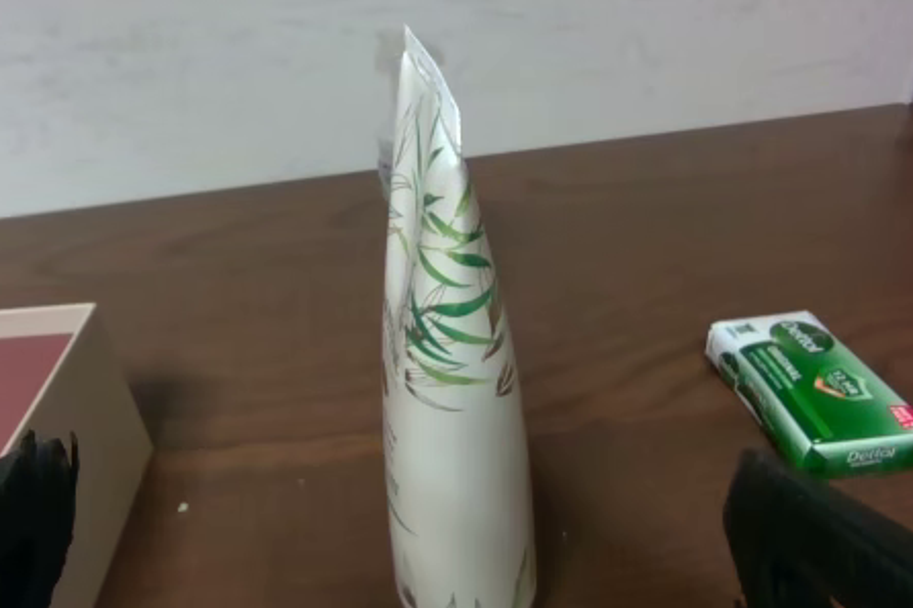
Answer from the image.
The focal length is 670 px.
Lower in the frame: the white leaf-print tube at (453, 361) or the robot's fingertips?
the robot's fingertips

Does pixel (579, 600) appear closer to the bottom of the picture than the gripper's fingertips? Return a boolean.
true

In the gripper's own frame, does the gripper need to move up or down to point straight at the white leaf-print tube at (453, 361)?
down

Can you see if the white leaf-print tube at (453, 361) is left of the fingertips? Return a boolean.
false

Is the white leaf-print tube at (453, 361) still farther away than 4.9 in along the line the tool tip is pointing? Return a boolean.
false

